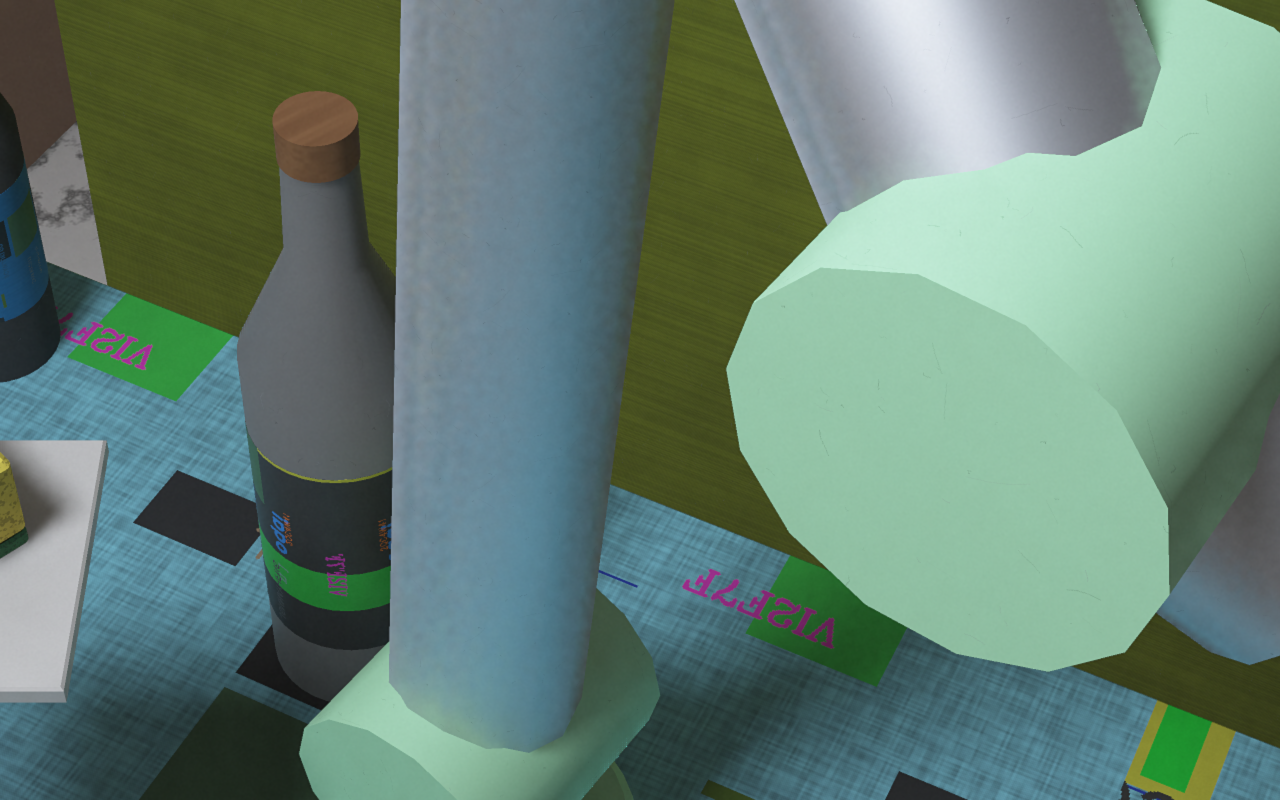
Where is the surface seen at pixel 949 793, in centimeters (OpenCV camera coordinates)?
(13.3, 16.8, 98.8)

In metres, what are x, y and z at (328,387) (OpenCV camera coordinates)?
(-0.117, -0.005, 0.866)

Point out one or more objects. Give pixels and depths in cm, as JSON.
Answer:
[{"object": "bottle", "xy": [323, 405], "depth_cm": 86.9}]

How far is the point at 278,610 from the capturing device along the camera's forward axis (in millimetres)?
984

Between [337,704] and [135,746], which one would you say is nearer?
[337,704]

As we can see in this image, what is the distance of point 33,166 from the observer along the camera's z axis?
93.93 inches

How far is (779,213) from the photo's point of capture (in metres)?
1.32

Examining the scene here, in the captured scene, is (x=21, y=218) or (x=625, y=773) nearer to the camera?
(x=625, y=773)

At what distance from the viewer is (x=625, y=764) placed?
3.254 ft

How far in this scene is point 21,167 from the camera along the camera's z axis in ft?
3.49

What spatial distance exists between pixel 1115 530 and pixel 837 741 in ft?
1.99

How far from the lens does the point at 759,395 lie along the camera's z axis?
0.45 meters

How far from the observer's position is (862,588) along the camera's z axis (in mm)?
464

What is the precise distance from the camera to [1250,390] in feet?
1.37

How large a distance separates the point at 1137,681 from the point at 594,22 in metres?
0.97

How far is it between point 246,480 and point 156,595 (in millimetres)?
77

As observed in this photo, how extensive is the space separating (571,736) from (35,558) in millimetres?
209

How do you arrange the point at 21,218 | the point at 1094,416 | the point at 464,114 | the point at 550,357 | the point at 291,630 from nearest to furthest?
the point at 1094,416 < the point at 464,114 < the point at 550,357 < the point at 291,630 < the point at 21,218
